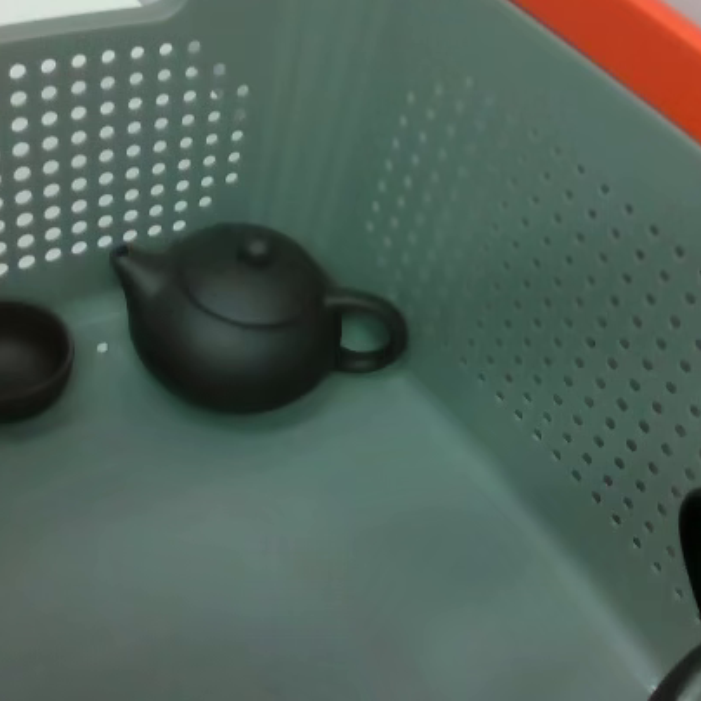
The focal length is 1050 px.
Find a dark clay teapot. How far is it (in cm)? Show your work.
Position in the image: (235, 311)
Opposite edges: (134, 341), (357, 292)
Size in pixels = sqrt((357 - 134)^2 + (341 - 292)^2) = 228 px
Real size ≈ 9.2 cm
Distance from the camera = focal length * real size / size in pixels = 1050 * 9.2 / 228 = 42.4 cm
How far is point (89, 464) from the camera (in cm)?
37.7
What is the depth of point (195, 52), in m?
0.369
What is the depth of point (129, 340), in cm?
41.8
